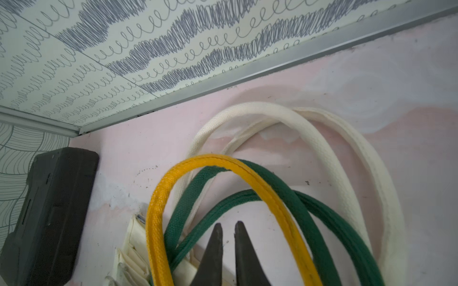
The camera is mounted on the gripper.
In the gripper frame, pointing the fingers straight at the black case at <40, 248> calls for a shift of 308 millimeters to the left and 180 millimeters down.
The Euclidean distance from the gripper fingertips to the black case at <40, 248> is 369 millimeters.
